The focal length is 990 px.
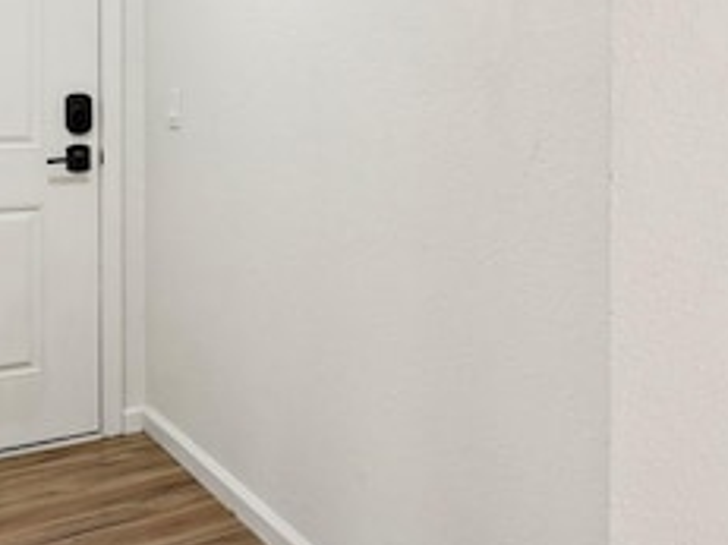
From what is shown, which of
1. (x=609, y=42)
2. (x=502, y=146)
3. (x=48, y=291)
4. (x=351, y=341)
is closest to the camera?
(x=609, y=42)

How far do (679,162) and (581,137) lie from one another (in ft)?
0.52

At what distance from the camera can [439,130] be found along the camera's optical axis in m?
1.84

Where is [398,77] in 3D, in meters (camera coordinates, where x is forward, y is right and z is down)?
(1.98, 0.07, -0.39)

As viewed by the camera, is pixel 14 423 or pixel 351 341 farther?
pixel 14 423

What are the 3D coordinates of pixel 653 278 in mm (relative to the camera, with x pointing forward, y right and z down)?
(1451, 434, 13)

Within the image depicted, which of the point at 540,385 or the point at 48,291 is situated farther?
the point at 48,291

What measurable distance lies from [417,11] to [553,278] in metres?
0.64

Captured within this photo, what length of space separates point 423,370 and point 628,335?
0.59 meters

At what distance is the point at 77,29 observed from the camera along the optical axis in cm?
353

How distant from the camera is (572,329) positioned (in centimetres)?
151

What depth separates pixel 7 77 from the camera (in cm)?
348

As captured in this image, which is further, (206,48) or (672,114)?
(206,48)

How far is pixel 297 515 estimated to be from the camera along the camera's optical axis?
2609 mm

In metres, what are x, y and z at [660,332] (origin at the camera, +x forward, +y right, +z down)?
(1.47, 0.45, 0.09)

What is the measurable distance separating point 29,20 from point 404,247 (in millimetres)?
2017

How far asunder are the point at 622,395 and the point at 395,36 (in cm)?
90

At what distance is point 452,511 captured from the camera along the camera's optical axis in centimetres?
191

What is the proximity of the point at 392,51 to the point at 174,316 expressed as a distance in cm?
169

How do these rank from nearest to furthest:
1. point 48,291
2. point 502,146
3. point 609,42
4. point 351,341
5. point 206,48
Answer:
point 609,42 < point 502,146 < point 351,341 < point 206,48 < point 48,291

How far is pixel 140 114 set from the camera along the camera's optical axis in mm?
3651

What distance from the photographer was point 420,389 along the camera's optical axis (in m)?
1.98

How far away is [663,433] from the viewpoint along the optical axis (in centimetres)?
149
